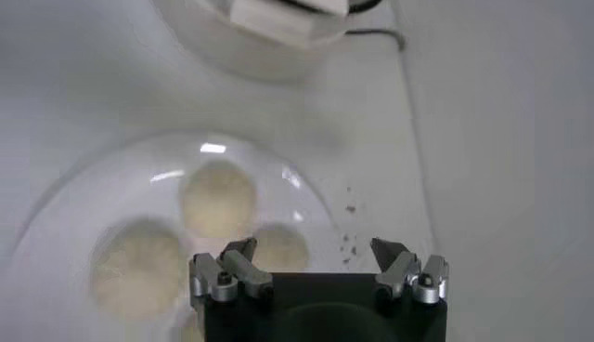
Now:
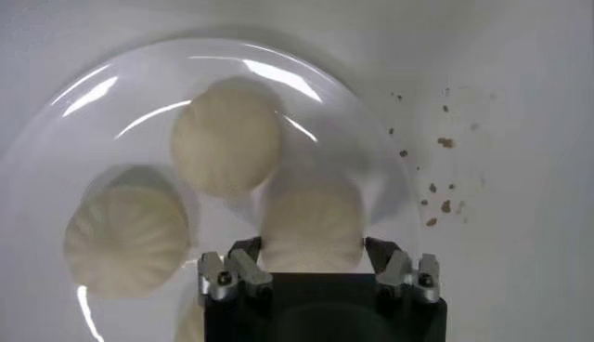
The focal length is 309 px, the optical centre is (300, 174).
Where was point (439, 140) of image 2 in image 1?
[348, 207]
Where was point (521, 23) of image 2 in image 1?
[386, 141]
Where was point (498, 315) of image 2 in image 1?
hidden
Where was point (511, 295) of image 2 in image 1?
hidden
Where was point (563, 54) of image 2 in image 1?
[409, 160]
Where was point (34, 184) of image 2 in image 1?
[60, 228]
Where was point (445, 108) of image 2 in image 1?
[350, 187]
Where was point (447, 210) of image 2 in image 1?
[356, 252]
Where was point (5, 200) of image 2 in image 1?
[32, 240]
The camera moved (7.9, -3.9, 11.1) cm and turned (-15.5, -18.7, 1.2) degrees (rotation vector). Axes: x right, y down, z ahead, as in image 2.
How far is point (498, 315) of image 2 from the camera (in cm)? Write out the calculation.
Match in image 1: hidden, so can't triangulate
Depth ≈ 28.0 cm
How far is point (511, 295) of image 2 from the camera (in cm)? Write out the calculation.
Match in image 1: hidden, so can't triangulate
Depth ≈ 28.2 cm
